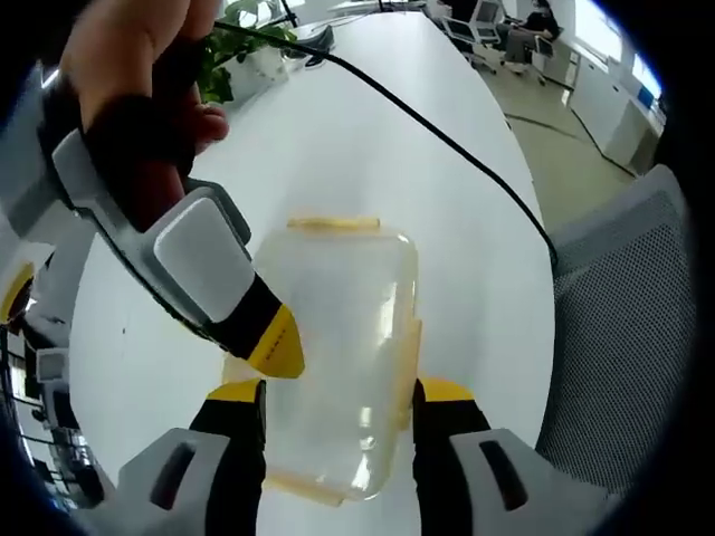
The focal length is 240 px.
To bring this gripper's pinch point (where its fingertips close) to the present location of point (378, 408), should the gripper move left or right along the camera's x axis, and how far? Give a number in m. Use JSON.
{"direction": "right", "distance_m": 0.024}

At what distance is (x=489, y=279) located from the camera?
0.18 m

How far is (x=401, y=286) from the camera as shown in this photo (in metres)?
0.20

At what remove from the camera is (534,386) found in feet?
0.47

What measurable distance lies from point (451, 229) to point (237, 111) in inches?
20.48

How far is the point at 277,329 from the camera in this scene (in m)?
0.08

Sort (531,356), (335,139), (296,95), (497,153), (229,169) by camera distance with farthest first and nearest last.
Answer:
(296,95) → (229,169) → (335,139) → (497,153) → (531,356)

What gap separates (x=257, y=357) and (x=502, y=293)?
0.647ft

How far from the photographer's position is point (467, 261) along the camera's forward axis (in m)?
0.20

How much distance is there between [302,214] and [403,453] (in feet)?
0.83

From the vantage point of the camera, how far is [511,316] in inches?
6.69

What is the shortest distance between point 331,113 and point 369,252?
0.828 feet

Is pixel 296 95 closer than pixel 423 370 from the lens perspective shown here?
No

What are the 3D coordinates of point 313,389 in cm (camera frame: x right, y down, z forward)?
(-3.3, 10.2, 18.4)

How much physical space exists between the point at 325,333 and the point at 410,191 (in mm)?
163

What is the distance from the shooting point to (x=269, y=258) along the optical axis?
0.24 metres

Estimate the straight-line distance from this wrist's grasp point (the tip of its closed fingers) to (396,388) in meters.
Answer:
0.07

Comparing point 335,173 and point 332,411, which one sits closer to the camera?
point 332,411

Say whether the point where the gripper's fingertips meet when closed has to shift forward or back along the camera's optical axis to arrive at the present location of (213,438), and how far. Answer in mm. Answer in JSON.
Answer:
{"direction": "back", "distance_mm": 77}

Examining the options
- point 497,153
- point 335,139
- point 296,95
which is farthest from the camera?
point 296,95

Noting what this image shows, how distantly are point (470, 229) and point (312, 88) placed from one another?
15.91 inches

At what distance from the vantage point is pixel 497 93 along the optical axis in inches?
51.53

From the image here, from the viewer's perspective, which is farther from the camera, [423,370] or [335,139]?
[335,139]

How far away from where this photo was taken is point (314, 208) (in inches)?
9.74

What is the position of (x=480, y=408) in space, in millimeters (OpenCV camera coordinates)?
(108, 115, 150)

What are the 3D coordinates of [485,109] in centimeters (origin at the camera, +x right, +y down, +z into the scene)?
(20.9, -25.0, 26.2)

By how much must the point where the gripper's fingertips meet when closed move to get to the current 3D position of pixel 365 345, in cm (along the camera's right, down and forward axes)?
(1.5, 1.2, 6.4)
